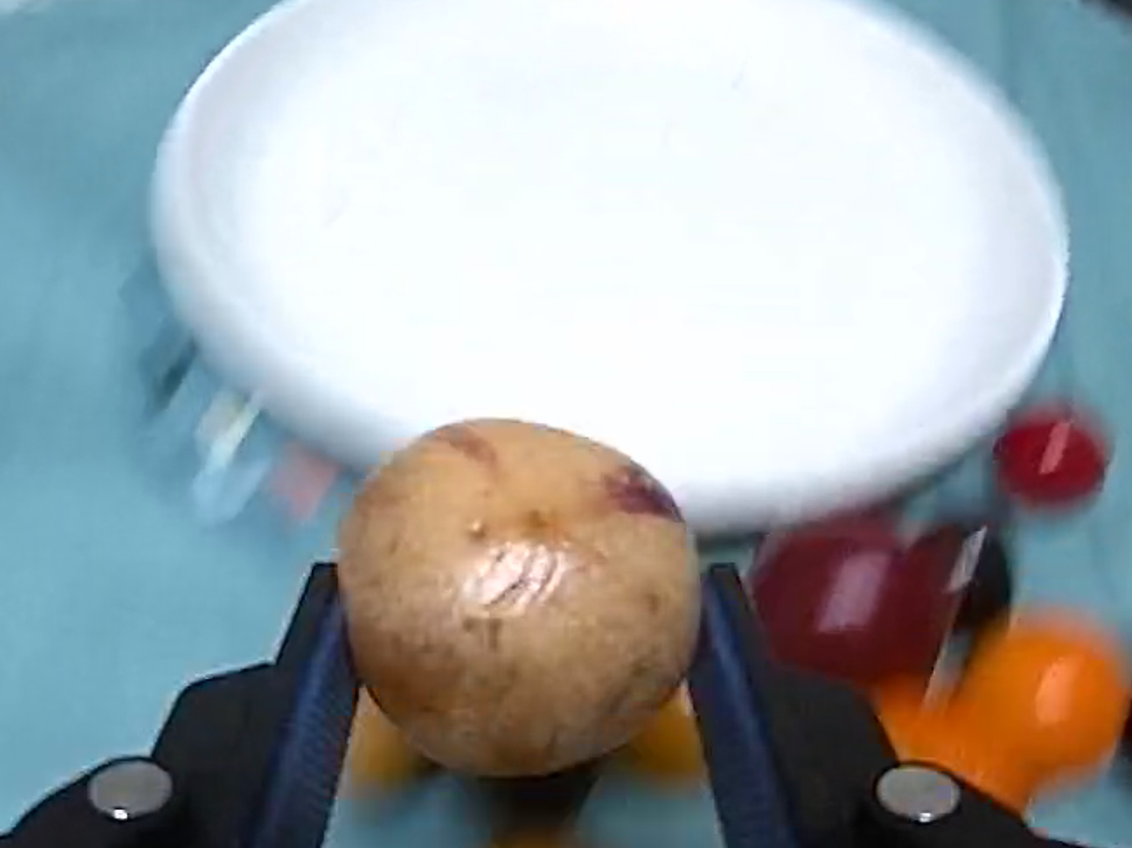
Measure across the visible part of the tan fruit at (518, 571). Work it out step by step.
Physical size ≈ 3.6 cm
Edge pixels: (496, 419), (549, 772)
Apparent size = √((549 − 496)² + (772 − 419)²) = 357 px
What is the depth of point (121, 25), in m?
0.397
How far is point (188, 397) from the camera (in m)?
0.259
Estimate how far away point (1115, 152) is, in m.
0.332
